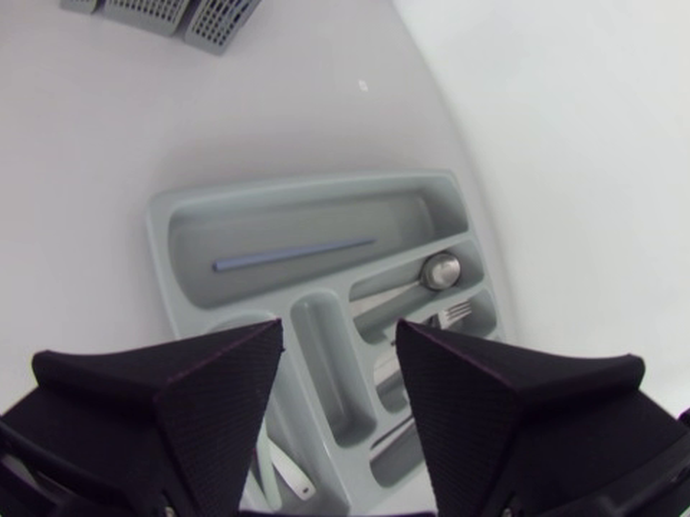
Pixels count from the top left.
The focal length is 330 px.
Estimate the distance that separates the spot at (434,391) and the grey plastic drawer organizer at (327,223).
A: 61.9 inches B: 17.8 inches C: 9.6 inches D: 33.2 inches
C
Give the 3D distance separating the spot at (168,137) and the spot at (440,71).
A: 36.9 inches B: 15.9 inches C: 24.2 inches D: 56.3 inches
C
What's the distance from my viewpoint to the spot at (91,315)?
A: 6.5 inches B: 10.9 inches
A
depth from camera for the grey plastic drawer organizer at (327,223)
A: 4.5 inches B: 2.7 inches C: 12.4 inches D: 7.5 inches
C
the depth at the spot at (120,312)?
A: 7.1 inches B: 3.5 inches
A
